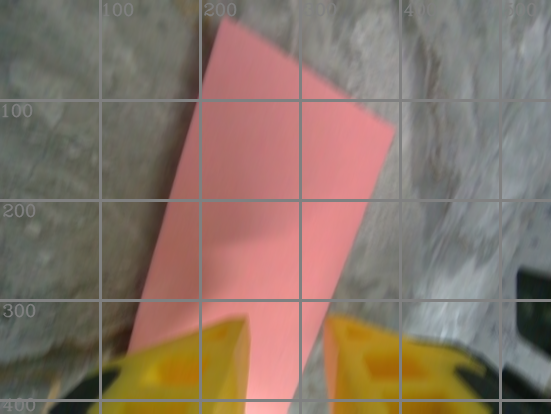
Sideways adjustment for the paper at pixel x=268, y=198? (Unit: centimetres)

Left: 0.5 cm

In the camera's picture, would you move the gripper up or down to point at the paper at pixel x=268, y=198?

Up

